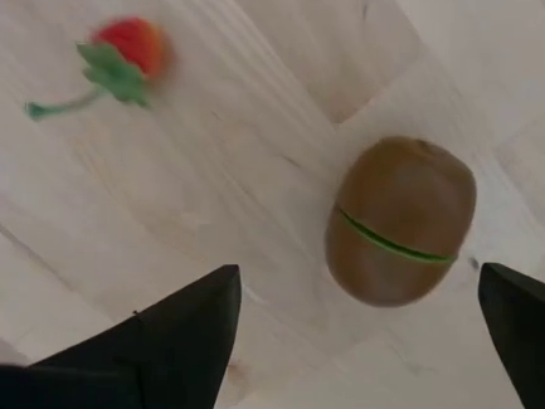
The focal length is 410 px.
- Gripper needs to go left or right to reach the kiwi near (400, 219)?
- right
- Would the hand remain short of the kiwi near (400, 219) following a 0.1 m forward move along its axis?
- nope
